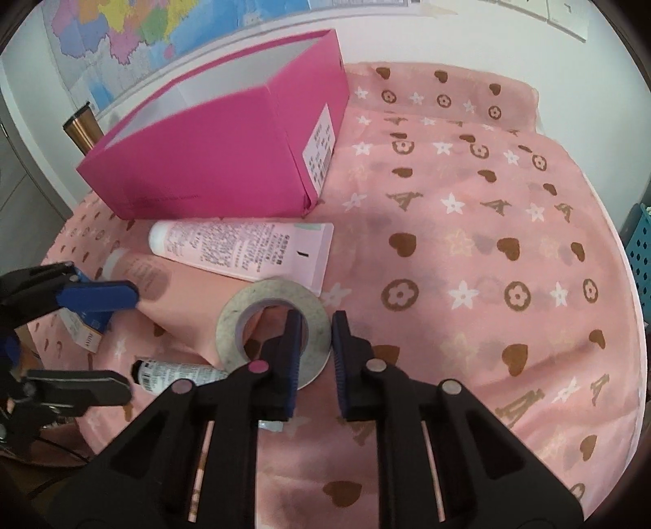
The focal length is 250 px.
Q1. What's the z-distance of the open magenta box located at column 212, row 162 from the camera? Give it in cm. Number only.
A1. 15.6

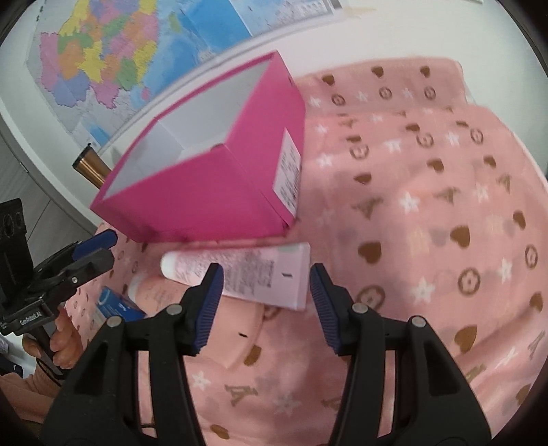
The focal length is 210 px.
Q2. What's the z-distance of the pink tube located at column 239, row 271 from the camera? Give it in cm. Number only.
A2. 16.2

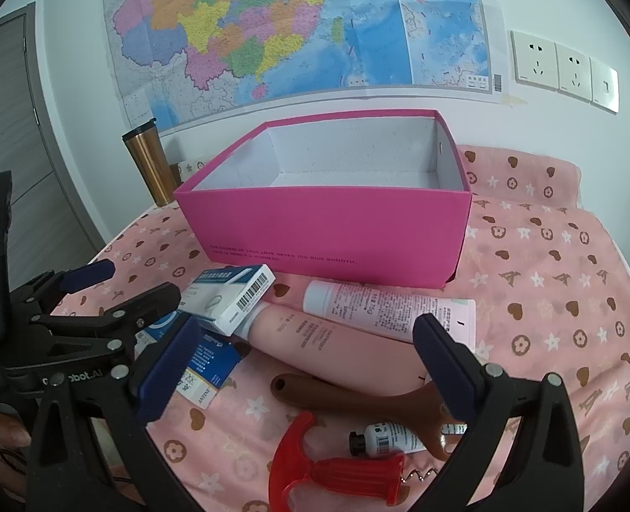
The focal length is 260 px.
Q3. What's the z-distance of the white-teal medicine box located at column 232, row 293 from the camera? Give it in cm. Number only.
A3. 19.3

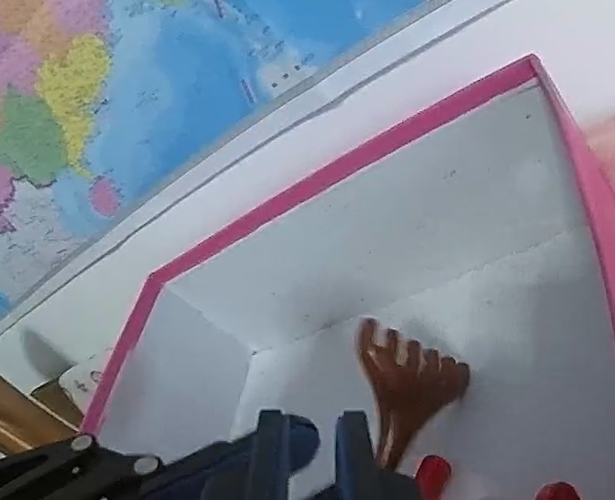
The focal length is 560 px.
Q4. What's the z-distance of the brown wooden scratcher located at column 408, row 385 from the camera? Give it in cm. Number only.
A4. 25.8

